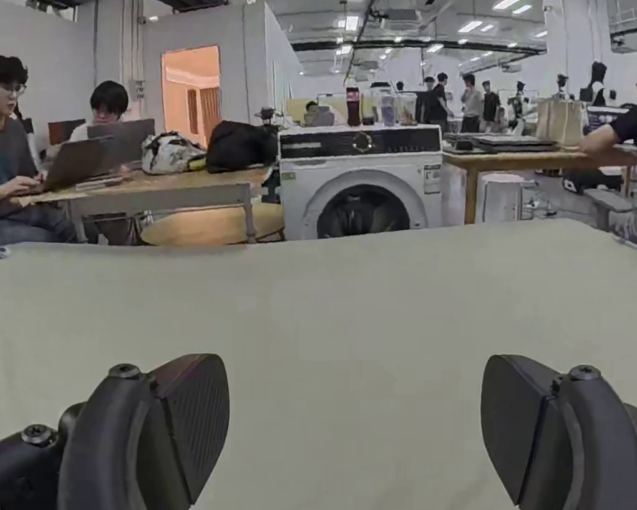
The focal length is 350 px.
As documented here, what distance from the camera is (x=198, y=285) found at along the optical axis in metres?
0.716

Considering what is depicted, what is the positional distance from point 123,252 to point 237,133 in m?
0.524

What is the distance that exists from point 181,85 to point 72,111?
202.7 cm

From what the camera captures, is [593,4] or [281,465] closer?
[281,465]

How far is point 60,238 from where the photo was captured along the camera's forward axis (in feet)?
4.061

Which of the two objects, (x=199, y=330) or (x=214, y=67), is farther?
(x=214, y=67)

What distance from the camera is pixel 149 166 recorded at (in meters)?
1.166

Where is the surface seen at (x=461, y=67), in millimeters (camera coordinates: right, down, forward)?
(3204, -4155, 6739)

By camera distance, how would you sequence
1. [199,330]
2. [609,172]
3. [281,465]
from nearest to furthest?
1. [281,465]
2. [199,330]
3. [609,172]

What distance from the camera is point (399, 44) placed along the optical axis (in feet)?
22.223

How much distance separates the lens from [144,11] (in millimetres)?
4879

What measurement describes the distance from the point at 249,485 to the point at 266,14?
653.8 cm

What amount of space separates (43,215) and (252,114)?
16.349ft

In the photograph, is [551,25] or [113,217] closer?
[113,217]

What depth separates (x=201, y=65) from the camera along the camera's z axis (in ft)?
17.926

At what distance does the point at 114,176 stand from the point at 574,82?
21.331ft

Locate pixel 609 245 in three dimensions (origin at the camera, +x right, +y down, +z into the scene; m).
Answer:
(0.725, 0.004, 0.691)

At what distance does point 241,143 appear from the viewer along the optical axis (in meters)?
1.111

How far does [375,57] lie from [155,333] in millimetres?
8002

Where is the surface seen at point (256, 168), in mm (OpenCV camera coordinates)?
(-209, -279, 1135)

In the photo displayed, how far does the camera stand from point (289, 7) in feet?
21.672

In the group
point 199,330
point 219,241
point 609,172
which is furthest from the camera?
point 609,172

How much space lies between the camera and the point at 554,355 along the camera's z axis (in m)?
0.392
